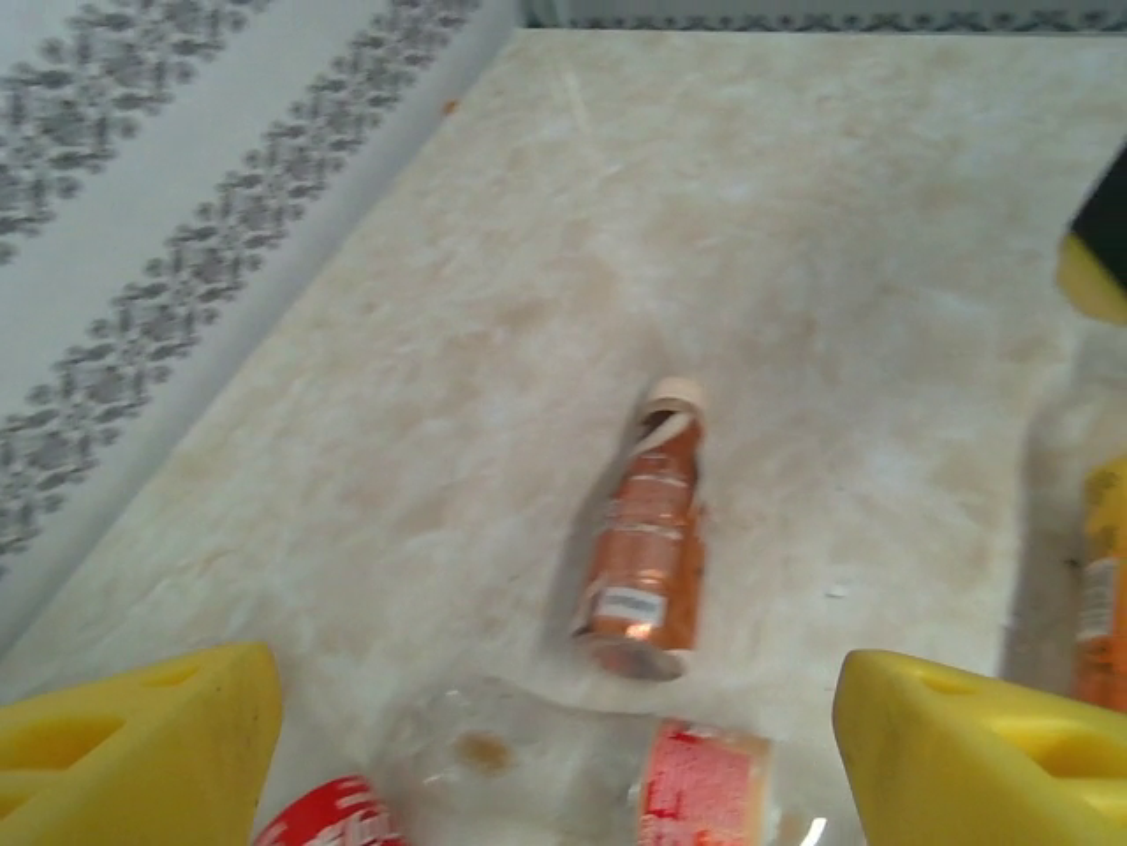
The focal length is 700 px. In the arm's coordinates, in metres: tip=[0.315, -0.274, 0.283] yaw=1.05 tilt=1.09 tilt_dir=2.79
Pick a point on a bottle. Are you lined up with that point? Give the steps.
Bottle: pixel (636, 617)
Where the gripper would land, going straight down: (722, 823)
Offset right in the image ≈ -0.026 m
Offset up in the image ≈ 0.078 m
Image right, in the arm's axes = (cos(yaw), sin(yaw)) = (cos(1.05), sin(1.05)) = (0.498, 0.867)
Image up, in the arm's axes = (-sin(yaw), cos(yaw)) = (-0.867, 0.498)
Move = offset right × image right + offset up × image up = -0.026 × (0.498, 0.867) + 0.078 × (-0.867, 0.498) = (-0.081, 0.016) m
Goal = tip + move = (0.315, -0.274) + (-0.081, 0.016) = (0.234, -0.258) m
Distance to move = √((-0.081)² + 0.016²) = 0.083 m
Lined up (within 0.02 m)? 0.083 ≥ 0.02, so no
